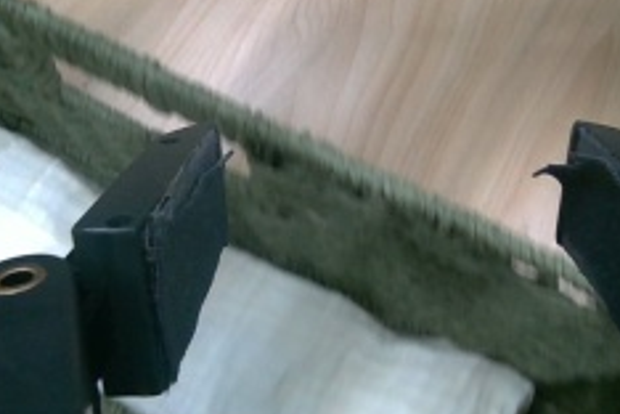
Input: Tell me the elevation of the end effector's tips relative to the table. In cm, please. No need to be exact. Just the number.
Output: 15
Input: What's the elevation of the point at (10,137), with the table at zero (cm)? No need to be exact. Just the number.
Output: 3
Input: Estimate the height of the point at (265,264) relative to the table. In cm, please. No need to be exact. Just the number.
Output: 2
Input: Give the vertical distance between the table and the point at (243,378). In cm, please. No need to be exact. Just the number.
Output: 2
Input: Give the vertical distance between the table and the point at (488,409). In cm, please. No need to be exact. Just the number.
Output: 3
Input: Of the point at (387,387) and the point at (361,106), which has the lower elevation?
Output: point at (361,106)
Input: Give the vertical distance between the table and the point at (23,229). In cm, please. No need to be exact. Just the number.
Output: 2
